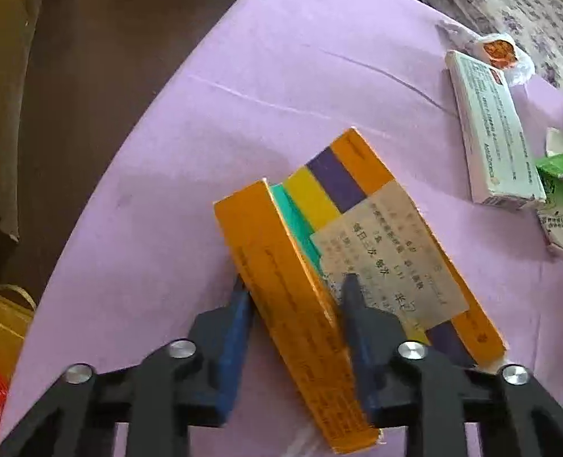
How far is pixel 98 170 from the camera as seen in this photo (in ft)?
2.117

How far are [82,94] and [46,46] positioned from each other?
27.1 centimetres

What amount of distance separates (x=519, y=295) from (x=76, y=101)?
2.908ft

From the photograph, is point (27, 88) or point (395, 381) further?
point (27, 88)

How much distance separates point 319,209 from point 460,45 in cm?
19.9

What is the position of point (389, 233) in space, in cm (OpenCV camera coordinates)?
(3.7, 0.2, 11.6)

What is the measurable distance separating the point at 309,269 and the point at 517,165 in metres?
0.135

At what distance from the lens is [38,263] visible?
1.847 ft

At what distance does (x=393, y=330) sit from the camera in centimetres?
9.0

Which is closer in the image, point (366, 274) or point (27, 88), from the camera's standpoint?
point (366, 274)

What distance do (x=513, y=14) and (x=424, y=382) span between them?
2.909 ft

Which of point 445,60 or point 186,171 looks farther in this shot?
point 445,60

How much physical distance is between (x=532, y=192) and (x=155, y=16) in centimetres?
101.6

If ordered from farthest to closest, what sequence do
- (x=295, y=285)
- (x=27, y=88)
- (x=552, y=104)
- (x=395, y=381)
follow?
1. (x=27, y=88)
2. (x=552, y=104)
3. (x=295, y=285)
4. (x=395, y=381)

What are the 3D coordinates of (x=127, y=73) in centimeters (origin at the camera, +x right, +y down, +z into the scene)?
(-38.4, -37.1, 73.5)

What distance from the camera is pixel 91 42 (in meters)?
0.749

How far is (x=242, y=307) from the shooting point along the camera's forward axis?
10.5 cm

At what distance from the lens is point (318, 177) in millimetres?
127

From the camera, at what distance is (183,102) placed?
154mm

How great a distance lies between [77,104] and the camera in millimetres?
687

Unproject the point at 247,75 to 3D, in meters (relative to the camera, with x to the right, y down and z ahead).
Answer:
(-0.018, -0.078, 0.167)

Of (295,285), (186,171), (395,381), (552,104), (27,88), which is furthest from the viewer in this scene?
(27,88)

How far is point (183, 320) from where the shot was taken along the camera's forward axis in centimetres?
12.4
